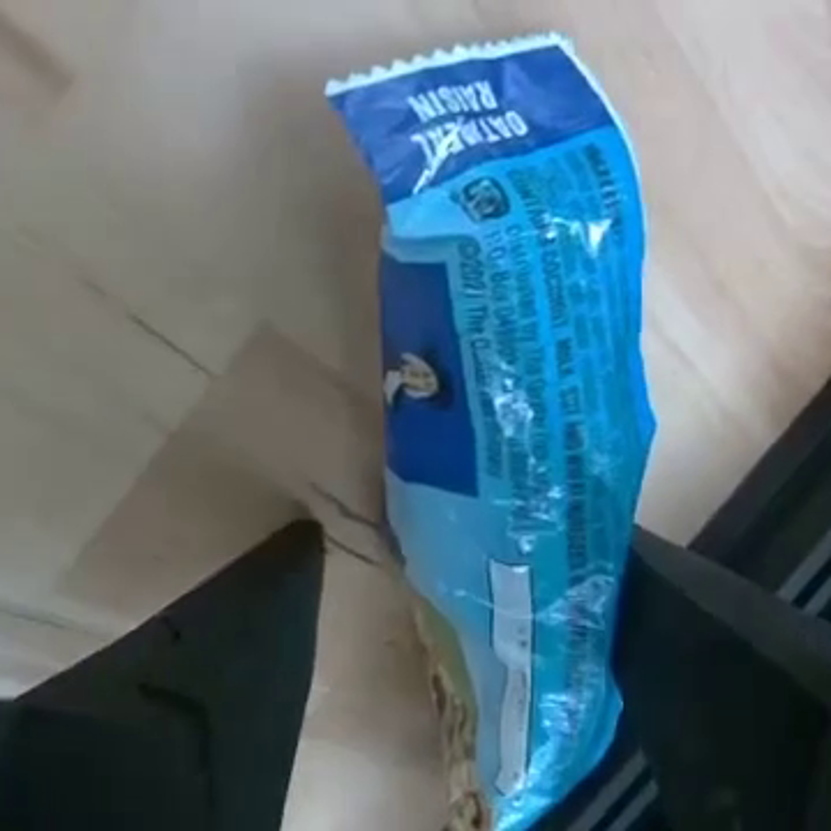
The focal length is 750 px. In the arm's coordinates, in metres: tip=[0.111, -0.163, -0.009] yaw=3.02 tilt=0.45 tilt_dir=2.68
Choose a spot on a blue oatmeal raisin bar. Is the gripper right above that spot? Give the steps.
Blue oatmeal raisin bar: pixel (515, 416)
Where the gripper would land: (458, 545)
Gap right in the image ≈ -0.005 m, ignoring height (the point only appears right of the landing spot because of the viewpoint)
Gap up in the image ≈ 0.032 m
Image right, in the arm's axes = (cos(yaw), sin(yaw)) = (cos(3.02), sin(3.02)) = (-0.993, 0.121)
Image up, in the arm's axes = (-sin(yaw), cos(yaw)) = (-0.121, -0.993)
Move = gap right × image right + gap up × image up = -0.005 × (-0.993, 0.121) + 0.032 × (-0.121, -0.993) = (0.001, -0.032) m
New position = tip + move = (0.111, -0.163) + (0.001, -0.032) = (0.112, -0.195) m
Distance to move = √(0.001² + (-0.032)²) = 0.032 m
Lined up (within 0.02 m)? 0.032 ≥ 0.02, so no
